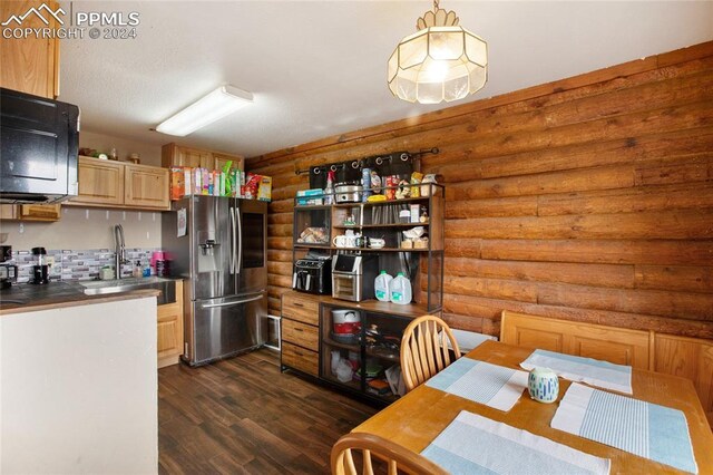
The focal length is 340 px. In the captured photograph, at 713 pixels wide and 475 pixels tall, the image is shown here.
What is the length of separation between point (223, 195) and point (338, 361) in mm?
2326

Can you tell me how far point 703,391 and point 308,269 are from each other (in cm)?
293

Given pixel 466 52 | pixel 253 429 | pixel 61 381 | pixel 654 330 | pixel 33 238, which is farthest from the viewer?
pixel 33 238

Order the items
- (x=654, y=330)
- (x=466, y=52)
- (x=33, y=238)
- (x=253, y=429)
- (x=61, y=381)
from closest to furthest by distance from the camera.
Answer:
1. (x=466, y=52)
2. (x=61, y=381)
3. (x=654, y=330)
4. (x=253, y=429)
5. (x=33, y=238)

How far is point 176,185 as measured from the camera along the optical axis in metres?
3.88

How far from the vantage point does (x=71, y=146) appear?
4.86 ft

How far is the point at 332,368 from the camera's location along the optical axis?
3176mm

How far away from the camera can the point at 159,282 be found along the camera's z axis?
358 cm

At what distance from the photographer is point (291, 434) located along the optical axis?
8.02 feet

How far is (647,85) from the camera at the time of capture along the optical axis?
2.06 m

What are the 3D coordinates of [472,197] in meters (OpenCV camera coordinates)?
(0.93, -0.32, 2.75)

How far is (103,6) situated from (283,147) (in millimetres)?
2604

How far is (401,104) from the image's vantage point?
2.80 meters

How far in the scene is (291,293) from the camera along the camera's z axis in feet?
11.6

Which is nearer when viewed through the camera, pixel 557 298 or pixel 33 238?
pixel 557 298

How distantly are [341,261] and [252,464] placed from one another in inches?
65.8

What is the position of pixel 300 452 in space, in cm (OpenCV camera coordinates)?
(-37, 141, 225)

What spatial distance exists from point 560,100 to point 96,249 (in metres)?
4.56

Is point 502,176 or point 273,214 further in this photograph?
point 273,214

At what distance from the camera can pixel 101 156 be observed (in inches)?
136

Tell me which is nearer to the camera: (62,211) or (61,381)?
(61,381)

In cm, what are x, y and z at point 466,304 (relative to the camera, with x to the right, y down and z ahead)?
(88, 54, 274)

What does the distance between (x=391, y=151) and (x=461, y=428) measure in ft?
8.42
